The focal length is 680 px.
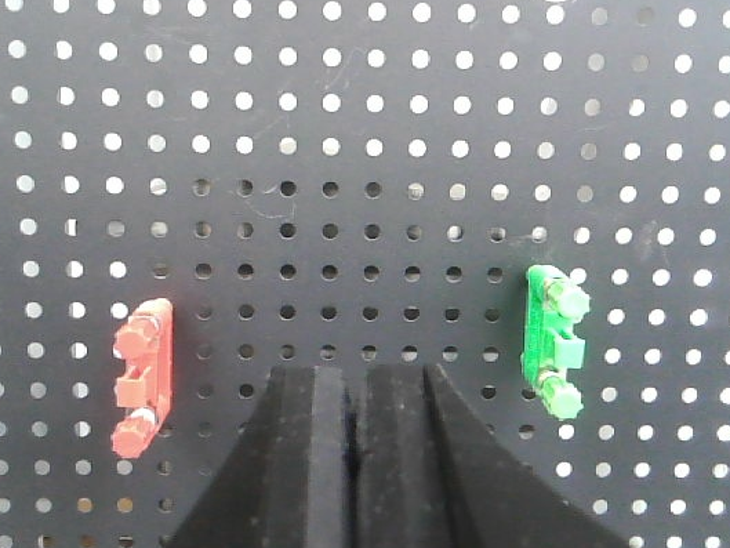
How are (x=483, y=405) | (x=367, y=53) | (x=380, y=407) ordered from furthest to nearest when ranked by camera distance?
(x=483, y=405), (x=367, y=53), (x=380, y=407)

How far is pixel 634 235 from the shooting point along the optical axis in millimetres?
270

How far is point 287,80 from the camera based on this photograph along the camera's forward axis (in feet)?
0.826

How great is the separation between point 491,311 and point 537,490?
0.199 m

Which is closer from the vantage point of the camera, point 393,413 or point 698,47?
point 393,413

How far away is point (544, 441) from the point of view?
0.924 ft

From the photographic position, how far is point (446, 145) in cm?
25.9

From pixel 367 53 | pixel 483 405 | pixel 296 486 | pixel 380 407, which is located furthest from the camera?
pixel 483 405

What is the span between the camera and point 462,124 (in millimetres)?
258

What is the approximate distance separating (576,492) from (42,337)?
22.0 centimetres

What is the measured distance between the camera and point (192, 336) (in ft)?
0.881

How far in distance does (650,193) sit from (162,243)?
190 mm

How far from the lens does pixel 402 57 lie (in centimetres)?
25.2

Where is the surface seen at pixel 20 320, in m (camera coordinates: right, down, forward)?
(-0.132, 0.018, 0.263)

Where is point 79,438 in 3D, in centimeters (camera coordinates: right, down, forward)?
(-11.3, 6.5, 27.4)

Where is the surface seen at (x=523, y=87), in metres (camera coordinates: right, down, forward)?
(0.060, -0.071, 0.257)

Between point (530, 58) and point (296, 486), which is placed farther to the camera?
point (530, 58)

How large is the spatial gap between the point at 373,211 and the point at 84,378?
130mm

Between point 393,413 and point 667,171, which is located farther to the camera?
point 667,171

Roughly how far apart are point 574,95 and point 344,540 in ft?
0.733

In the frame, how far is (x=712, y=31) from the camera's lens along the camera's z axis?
0.258m

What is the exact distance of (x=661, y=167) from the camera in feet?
0.872
